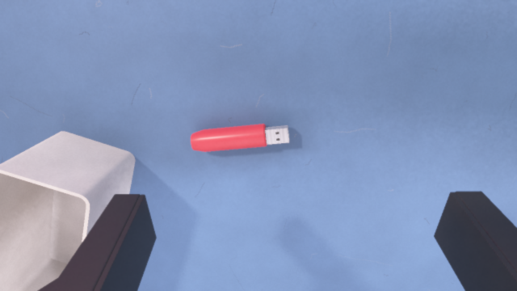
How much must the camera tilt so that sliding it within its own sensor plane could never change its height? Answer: ~23°
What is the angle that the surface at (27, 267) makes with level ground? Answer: ~90°
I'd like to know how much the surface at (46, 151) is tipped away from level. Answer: ~90°
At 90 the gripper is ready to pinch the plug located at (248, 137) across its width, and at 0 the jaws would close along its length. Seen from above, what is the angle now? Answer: ~6°
